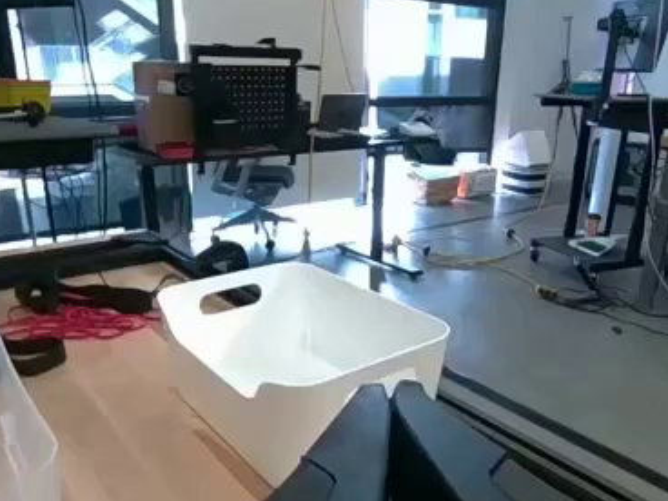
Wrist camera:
- What is the fingertip distance to the white basket at (276, 358)?
- About 41.1 centimeters.
